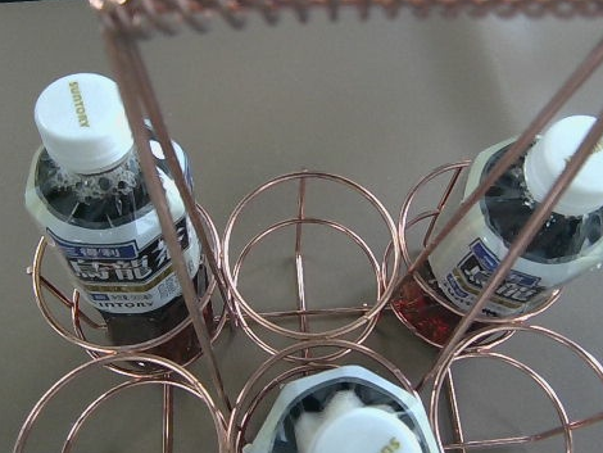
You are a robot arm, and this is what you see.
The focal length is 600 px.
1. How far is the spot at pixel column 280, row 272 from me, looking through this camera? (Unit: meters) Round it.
~0.41 m
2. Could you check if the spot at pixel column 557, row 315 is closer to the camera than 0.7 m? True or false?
true
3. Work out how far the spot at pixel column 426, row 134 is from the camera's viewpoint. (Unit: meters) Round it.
~0.46 m
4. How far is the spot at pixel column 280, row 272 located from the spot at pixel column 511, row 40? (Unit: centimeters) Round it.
~28 cm
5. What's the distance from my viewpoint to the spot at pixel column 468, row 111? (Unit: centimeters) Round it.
~47 cm
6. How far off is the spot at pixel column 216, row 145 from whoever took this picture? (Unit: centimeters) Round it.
~44 cm
